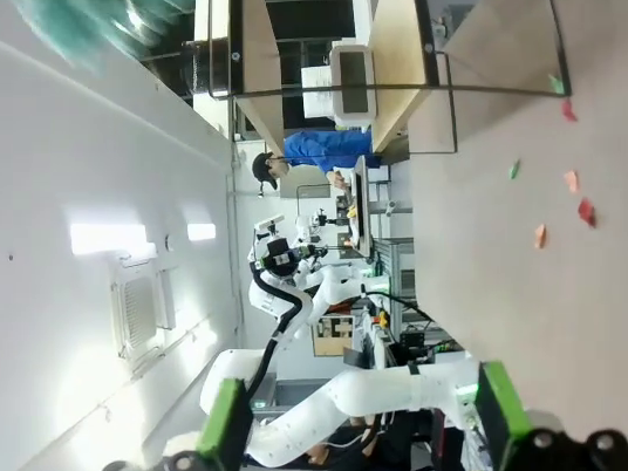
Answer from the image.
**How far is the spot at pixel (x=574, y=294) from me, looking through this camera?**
Somewhere near 15.6 in.

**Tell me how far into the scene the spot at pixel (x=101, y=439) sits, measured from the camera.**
95.5 in or so.

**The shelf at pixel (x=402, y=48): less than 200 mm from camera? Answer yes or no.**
No.

